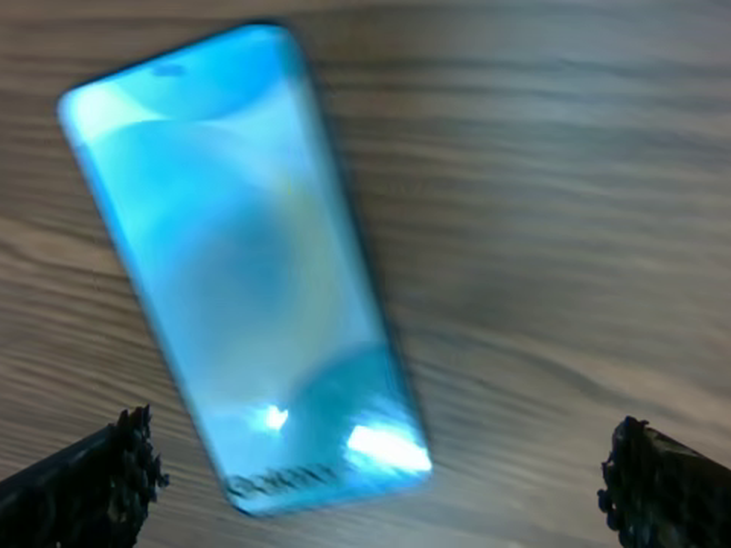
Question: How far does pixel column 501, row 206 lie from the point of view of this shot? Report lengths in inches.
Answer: 6.1 inches

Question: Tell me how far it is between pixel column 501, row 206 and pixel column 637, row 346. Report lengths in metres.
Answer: 0.067 metres

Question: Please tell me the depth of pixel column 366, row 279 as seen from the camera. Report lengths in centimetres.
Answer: 16.0 centimetres

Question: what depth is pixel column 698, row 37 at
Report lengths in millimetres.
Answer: 138 millimetres

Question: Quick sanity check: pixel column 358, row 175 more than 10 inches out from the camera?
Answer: Nope

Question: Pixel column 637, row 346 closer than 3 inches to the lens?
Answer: Nope

